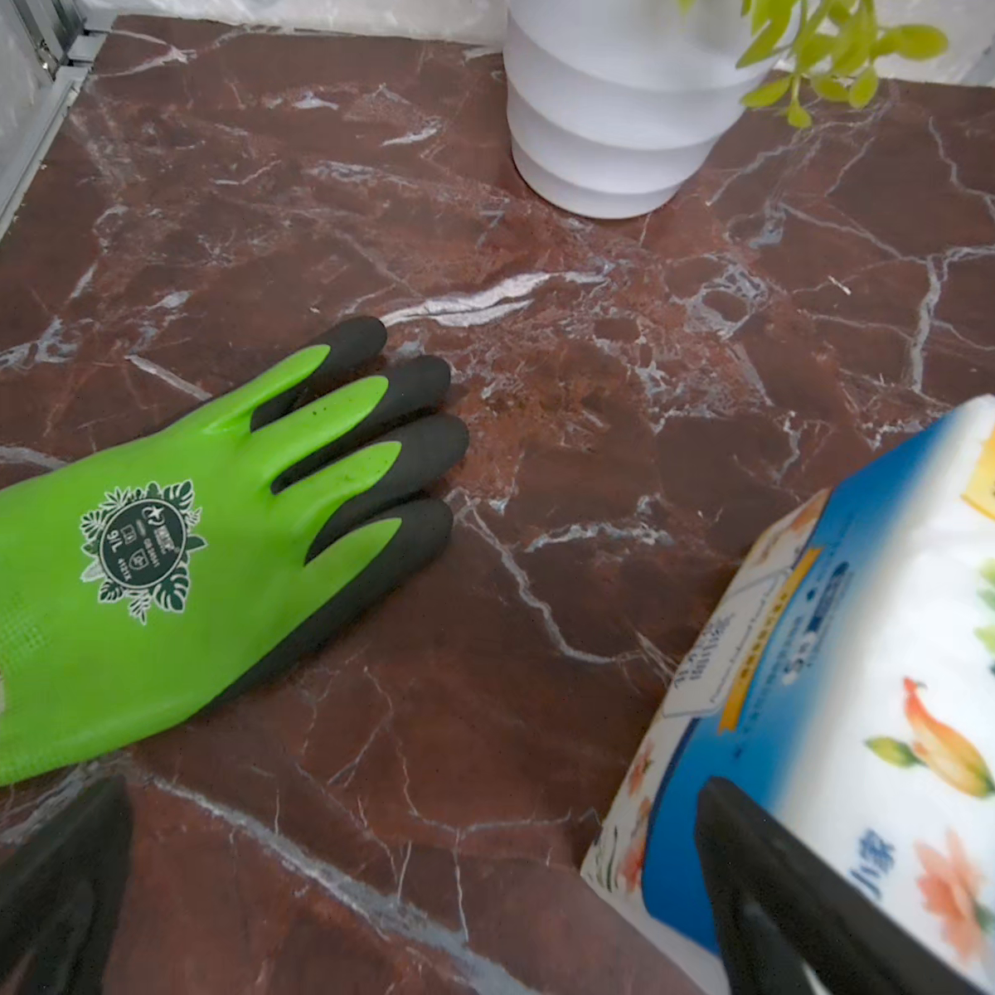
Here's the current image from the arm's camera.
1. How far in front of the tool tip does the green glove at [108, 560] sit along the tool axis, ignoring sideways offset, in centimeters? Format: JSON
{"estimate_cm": 9.1}
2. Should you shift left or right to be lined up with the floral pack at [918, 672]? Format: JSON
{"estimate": "right"}
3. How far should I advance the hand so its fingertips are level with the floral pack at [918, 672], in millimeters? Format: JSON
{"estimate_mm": 16}
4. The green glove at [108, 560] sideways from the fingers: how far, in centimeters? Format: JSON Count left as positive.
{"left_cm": 10.1}
